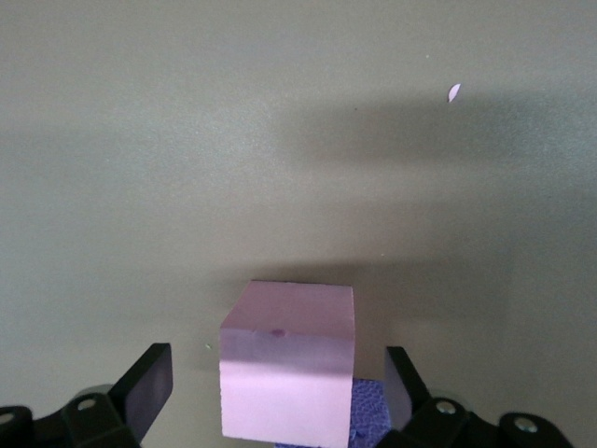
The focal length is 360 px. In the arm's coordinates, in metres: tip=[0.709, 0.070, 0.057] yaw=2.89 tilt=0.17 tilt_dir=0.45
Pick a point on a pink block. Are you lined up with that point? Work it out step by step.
Pink block: at (286, 372)
Spot straight below the gripper: (279, 363)
Offset right in the picture ≈ 0.003 m
Offset up in the picture ≈ -0.005 m
Picture right, in the arm's axes = (cos(yaw), sin(yaw)) = (cos(2.89), sin(2.89)) = (-0.969, 0.249)
Picture up, in the arm's axes = (-sin(yaw), cos(yaw)) = (-0.249, -0.969)
Move = offset right * picture right + offset up * picture up = 0.003 * (-0.969, 0.249) + (-0.005) * (-0.249, -0.969) = (-0.002, 0.006) m
Target = tip + move = (0.709, 0.070) + (-0.002, 0.006) = (0.707, 0.076) m
Distance to move = sqrt((-0.002)^2 + 0.006^2) = 0.006 m
Lined up (within 0.02 m)? 0.006 < 0.02, so yes
